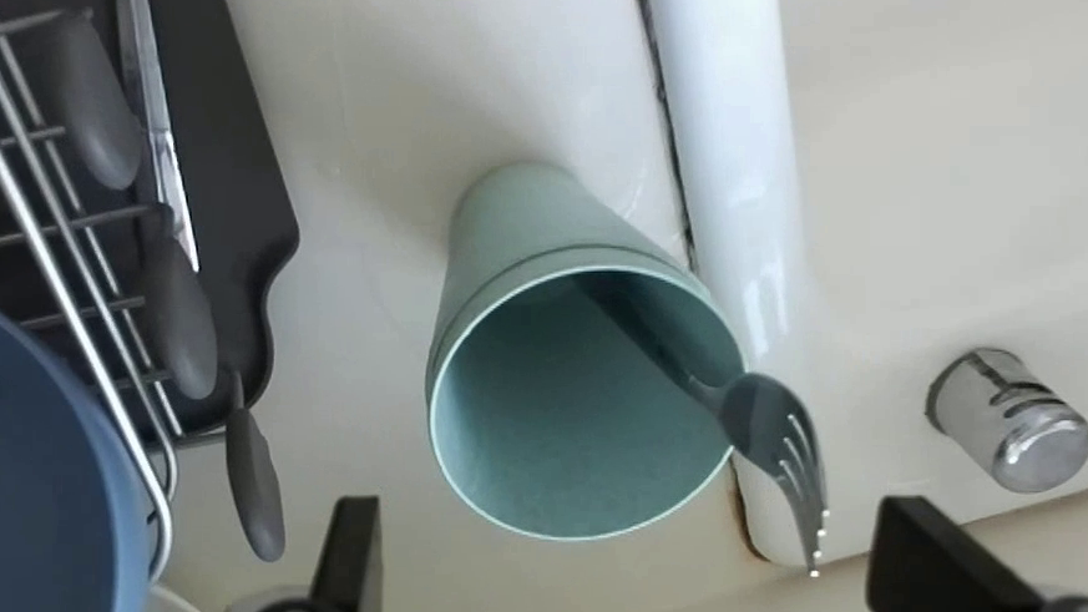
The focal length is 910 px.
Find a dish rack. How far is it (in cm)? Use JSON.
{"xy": [9, 192], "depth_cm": 22.9}
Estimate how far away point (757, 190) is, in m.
0.35
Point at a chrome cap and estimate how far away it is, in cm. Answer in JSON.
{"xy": [1011, 428], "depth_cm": 37.2}
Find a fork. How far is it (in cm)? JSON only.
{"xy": [762, 421], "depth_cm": 24.0}
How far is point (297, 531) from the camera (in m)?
0.44
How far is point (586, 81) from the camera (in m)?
0.34
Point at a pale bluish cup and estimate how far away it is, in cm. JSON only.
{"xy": [582, 428], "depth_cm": 30.2}
